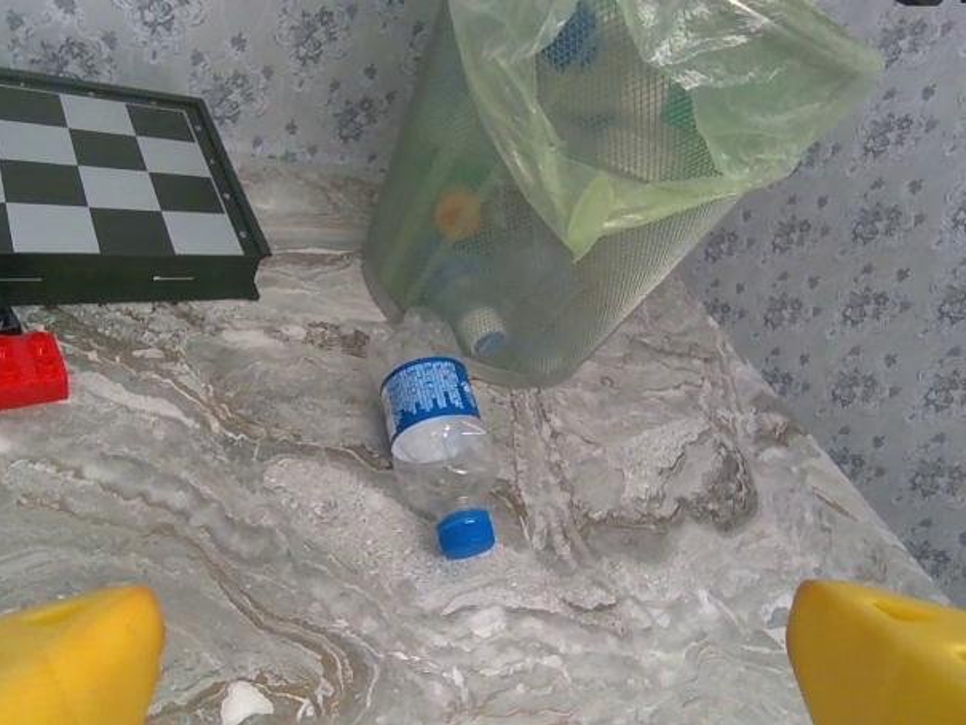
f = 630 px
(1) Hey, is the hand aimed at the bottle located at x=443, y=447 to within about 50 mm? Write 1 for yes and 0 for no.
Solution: 0
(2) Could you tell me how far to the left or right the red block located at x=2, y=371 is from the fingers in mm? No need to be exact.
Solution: left 224 mm
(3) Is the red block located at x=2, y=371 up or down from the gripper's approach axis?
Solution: down
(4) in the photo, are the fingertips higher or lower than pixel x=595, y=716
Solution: higher
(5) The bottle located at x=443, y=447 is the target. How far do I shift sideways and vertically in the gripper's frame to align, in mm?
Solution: left 15 mm and down 111 mm
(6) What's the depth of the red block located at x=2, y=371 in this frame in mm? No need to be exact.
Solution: 296 mm
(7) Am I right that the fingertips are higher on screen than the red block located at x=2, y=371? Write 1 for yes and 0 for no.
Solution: 0
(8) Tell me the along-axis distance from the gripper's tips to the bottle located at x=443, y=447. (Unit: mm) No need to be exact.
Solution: 231 mm
